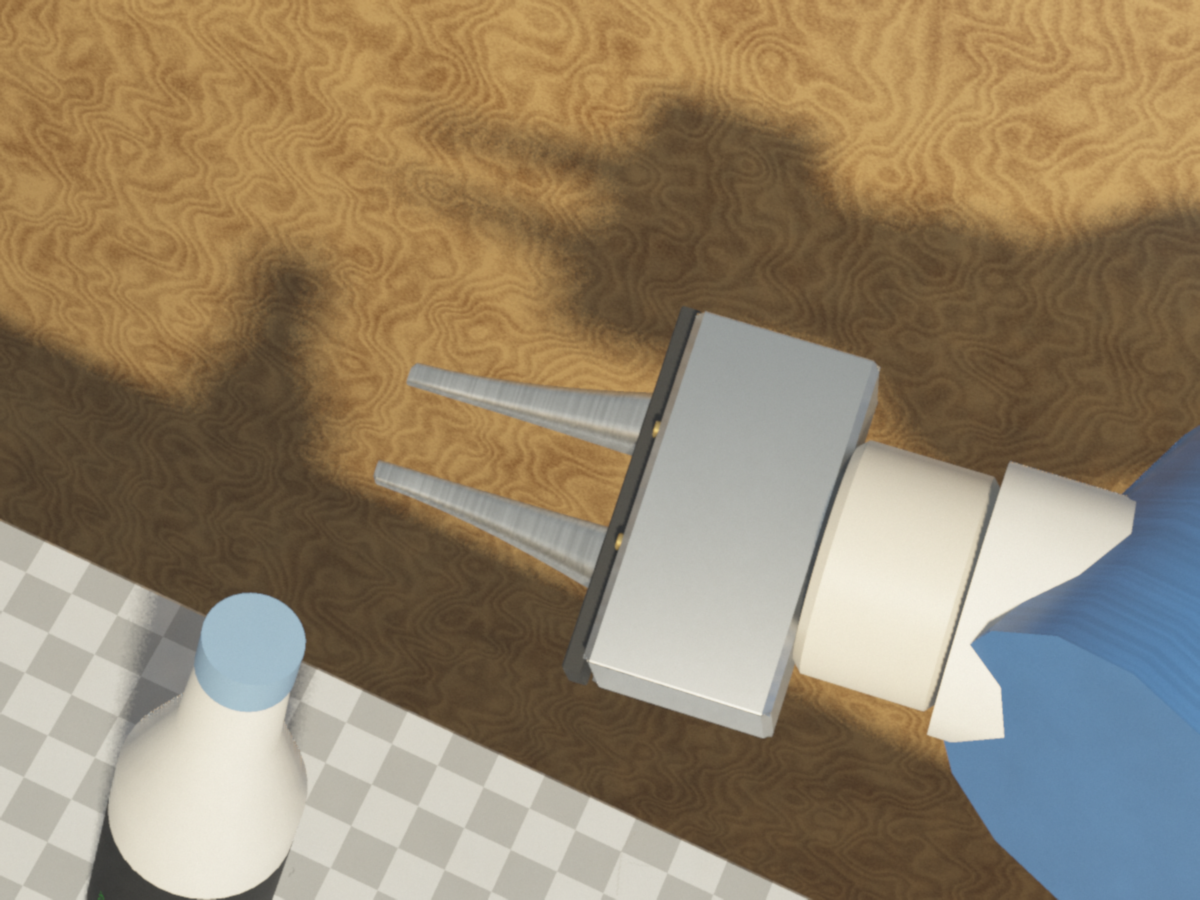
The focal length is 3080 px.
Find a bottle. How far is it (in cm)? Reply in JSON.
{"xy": [211, 770], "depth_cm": 92.1}
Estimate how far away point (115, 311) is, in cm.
139.7
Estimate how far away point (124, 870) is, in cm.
97.2
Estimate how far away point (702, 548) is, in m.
0.858
